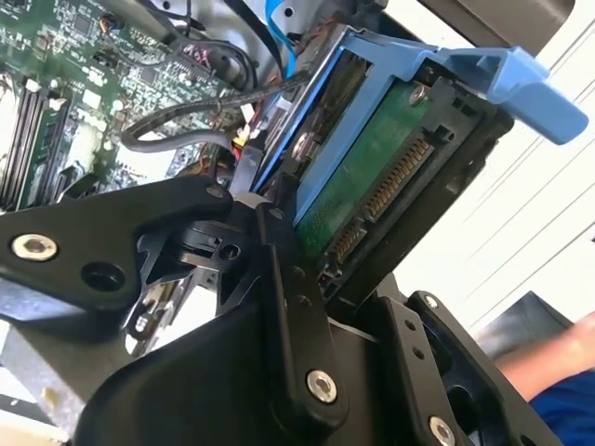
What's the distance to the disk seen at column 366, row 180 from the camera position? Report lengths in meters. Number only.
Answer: 0.103
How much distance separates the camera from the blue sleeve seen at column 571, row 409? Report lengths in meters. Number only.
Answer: 0.669
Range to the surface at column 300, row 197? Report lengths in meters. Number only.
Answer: 0.136
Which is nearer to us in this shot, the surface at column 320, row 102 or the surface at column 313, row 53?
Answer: surface at column 320, row 102
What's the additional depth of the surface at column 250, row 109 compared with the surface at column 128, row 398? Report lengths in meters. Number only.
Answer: 0.214
